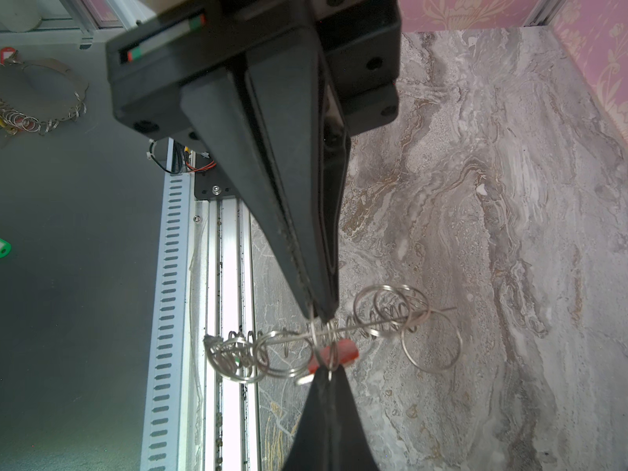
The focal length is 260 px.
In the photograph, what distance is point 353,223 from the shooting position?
41.1 cm

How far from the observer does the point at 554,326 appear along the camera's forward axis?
36.0cm

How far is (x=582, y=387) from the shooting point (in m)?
0.334

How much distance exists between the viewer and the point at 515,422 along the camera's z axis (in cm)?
32.2

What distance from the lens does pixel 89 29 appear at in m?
0.546

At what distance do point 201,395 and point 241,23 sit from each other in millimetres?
370

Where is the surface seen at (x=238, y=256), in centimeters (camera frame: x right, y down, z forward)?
(-10.9, 2.7, 39.4)

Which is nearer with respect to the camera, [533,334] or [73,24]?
[533,334]

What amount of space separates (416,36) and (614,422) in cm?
69.4

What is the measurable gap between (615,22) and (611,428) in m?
0.689

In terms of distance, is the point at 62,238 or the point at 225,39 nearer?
the point at 225,39

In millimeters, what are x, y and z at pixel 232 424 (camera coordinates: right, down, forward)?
(-96, 211, 327)

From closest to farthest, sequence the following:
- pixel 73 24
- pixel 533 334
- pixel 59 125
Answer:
pixel 533 334 → pixel 59 125 → pixel 73 24

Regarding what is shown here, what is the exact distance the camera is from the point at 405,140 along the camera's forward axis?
0.466 meters

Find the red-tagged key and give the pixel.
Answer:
(340, 352)

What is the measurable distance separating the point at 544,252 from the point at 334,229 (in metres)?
0.458

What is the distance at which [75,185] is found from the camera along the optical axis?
429 millimetres

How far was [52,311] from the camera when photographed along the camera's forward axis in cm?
36.7
